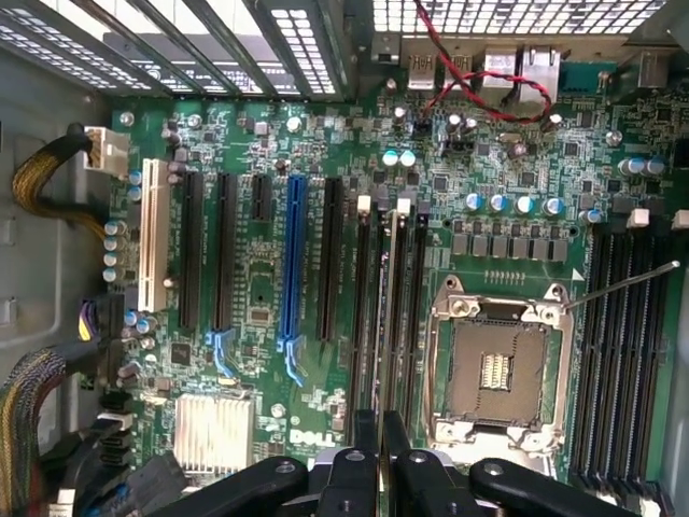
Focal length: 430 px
Which has the larger distance to the camera, the spot at pixel 408,59 or the spot at pixel 139,397?
Options: the spot at pixel 408,59 | the spot at pixel 139,397
the spot at pixel 139,397
What depth would a depth sensor at the camera report for the square silver processor socket near 497,367?
Options: 38.5 centimetres | 8.6 centimetres | 23.3 centimetres | 14.2 centimetres
23.3 centimetres
Which one is deeper in the image, the spot at pixel 665,46 or the spot at pixel 648,124?
Options: the spot at pixel 648,124 | the spot at pixel 665,46
the spot at pixel 648,124
Report the depth value at the spot at pixel 114,144.
Options: 7.7 centimetres | 23.5 centimetres | 11.1 centimetres | 16.2 centimetres
23.5 centimetres
Could you estimate how far the spot at pixel 186,338 is from the camera?
Options: 25.3 centimetres | 13.8 centimetres
25.3 centimetres
Please tell me the depth of the spot at pixel 512,148 as seen from the camera.
Options: 22.1 centimetres | 42.0 centimetres | 11.6 centimetres
22.1 centimetres
How far is the square silver processor socket near 497,367 located from the spot at pixel 408,59?
Options: 27.4 centimetres | 10.7 centimetres | 17.1 centimetres | 6.7 centimetres
17.1 centimetres
what is distance between the spot at pixel 648,124 and the spot at pixel 186,338
Options: 28.1 centimetres | 59.9 centimetres
28.1 centimetres
